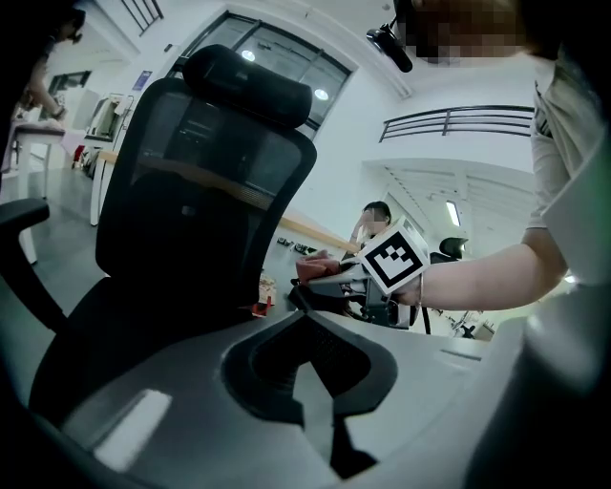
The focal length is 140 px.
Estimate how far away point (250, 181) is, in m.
0.329
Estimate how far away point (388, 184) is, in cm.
334.3
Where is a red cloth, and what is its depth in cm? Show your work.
Location: (317, 265)
Edge pixels: (297, 272), (336, 259)
Span in pixels = sqrt((336 - 297)^2 + (272 - 259)^2) = 41 px
Physical span: about 7.5 cm
Depth = focal length * physical span / span in pixels = 140 * 7.5 / 41 = 25.6 cm
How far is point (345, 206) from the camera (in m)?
3.172
